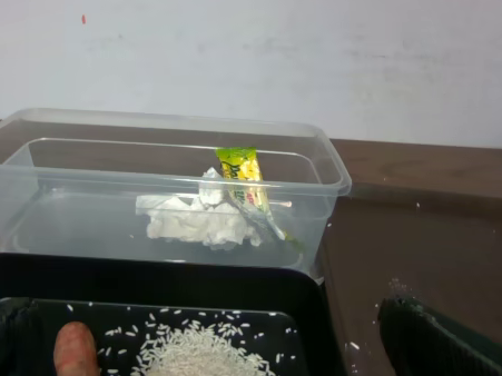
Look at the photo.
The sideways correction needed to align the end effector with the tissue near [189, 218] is 1.6 centimeters to the left.
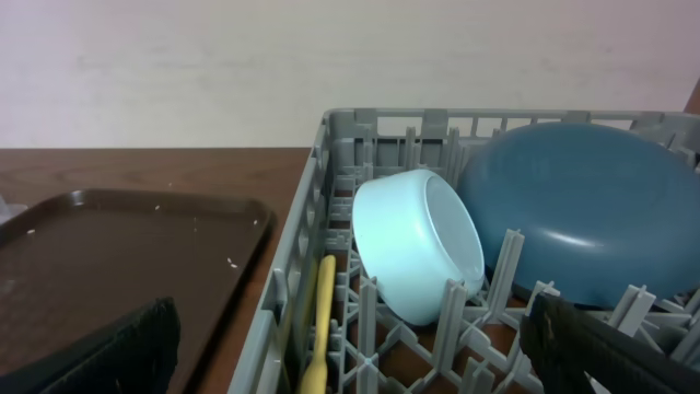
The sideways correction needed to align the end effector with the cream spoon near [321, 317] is 2.0 centimeters to the left.
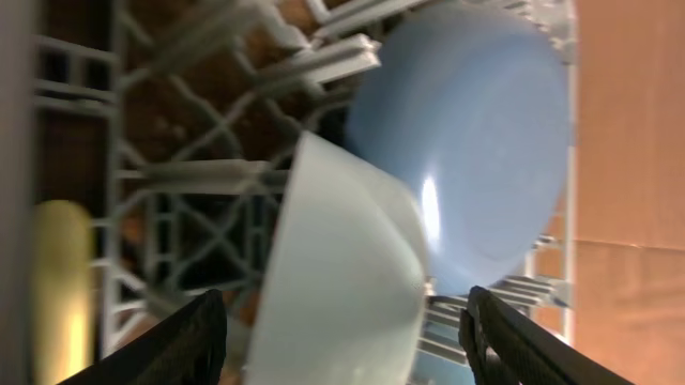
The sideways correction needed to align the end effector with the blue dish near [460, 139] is 6.2 centimeters to the right.
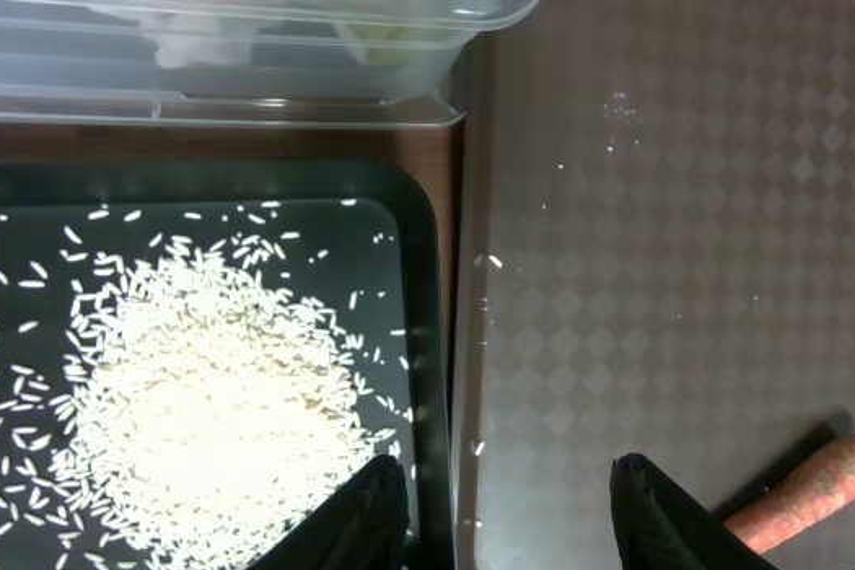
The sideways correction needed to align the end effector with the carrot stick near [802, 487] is 14.7 centimeters to the right.
